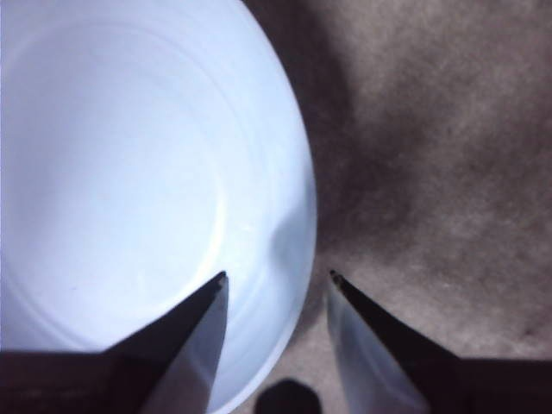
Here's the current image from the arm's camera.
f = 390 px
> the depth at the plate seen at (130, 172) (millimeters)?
~163 millimeters
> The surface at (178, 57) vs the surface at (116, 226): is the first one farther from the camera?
Nope
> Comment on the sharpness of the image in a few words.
Soft and somewhat blurry.
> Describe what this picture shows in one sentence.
A pale, round, empty plate lies on a mottled brown surface, with the tips of a dark gripper's two fingers at the bottom edge, one over the plate and one just beside its rim.
